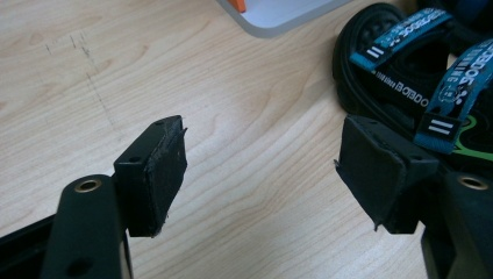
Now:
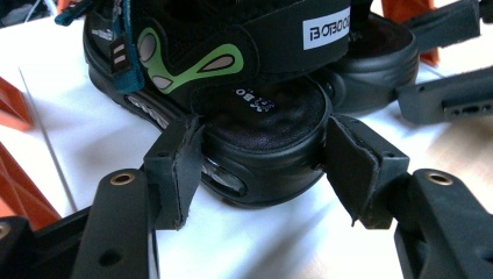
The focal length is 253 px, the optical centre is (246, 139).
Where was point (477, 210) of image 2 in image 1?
on the gripper
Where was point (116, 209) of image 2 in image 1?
on the gripper
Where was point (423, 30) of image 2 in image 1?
out of view
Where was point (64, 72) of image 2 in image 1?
out of view
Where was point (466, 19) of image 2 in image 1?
out of view
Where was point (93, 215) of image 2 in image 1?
on the gripper
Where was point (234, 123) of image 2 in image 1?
out of view
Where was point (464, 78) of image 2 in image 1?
out of view
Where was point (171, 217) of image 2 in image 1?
on the gripper
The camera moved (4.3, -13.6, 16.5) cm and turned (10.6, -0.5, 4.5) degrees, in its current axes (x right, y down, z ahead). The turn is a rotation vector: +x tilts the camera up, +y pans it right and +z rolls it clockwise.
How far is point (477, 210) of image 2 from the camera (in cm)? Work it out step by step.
Match in image 1: it moves with the camera, so can't triangulate
Depth ≈ 5.5 cm
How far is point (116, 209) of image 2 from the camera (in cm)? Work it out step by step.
Match in image 1: it moves with the camera, so can't triangulate
Depth ≈ 5.7 cm
